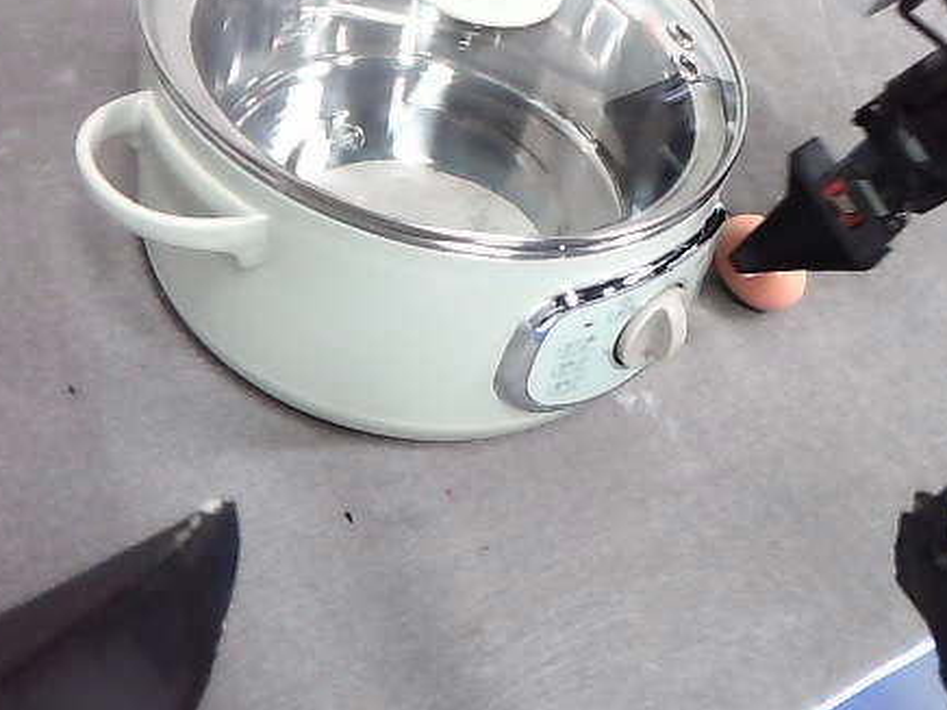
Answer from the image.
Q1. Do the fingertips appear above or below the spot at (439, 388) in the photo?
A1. In the photo, the fingertips are below the spot at (439, 388).

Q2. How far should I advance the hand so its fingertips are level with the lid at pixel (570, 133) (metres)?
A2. Estimated 0.396 m.

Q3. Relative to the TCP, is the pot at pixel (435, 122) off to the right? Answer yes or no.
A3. no

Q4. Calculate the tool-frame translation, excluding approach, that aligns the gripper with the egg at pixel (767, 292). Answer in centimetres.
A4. Shift 10.4 cm to the right and 9.3 cm down.

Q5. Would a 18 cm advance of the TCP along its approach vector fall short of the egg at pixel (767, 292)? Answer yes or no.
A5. yes

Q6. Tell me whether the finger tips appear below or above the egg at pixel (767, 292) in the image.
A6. In the image, the finger tips are below the egg at pixel (767, 292).

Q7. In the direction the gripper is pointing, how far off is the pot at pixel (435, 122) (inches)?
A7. 15.9 in.

